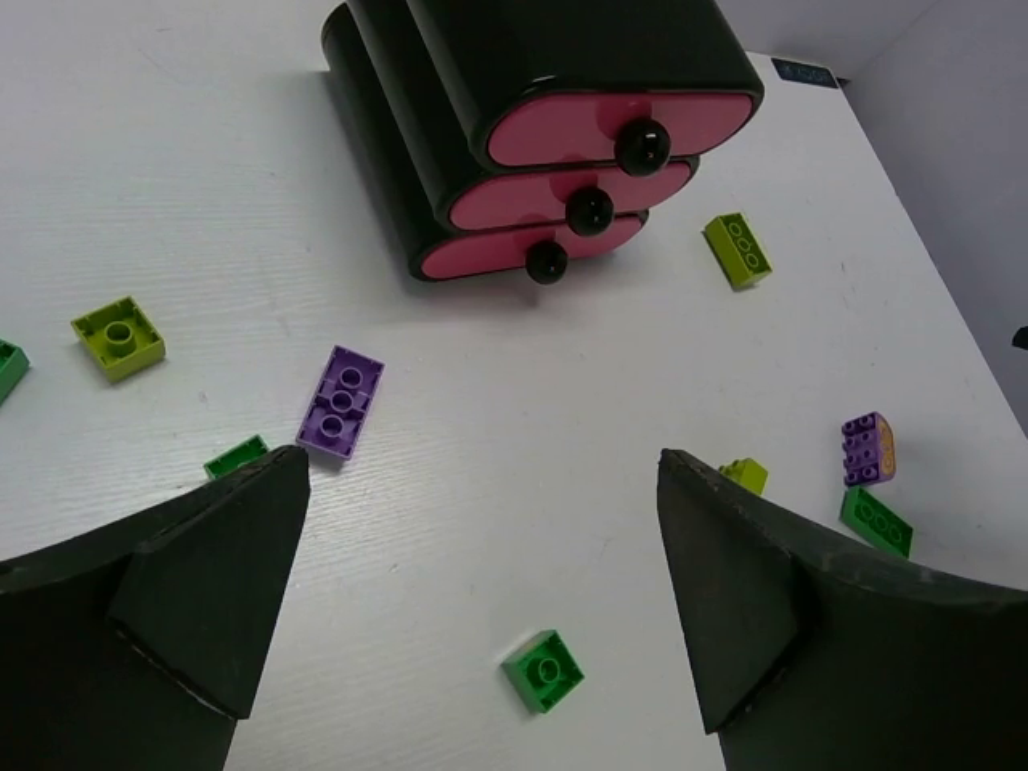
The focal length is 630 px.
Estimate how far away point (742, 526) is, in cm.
9.5
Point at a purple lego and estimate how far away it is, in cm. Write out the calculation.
Pixel: (338, 413)
Edges: (322, 450), (359, 356)
Apparent span = √((359 - 322)² + (450 - 356)²) = 101 px
Real span ≈ 6.0 cm
Distance = focal length × real span / apparent span = 630 × 6.0 / 101 = 37.4 cm
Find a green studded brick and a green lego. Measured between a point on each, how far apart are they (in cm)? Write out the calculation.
Green studded brick: at (730, 236), depth ≈ 55.6 cm
Green lego: at (543, 673), depth ≈ 36.2 cm
Difference across the image ≈ 34.8 cm
Depth difference = 55.6 - 36.2 = 19.4 cm
Distance = √(difference across the image² + depth difference²) = √(34.8² + 19.4²) = 39.8 cm
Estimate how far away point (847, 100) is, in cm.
85.0
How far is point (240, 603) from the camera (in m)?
0.11
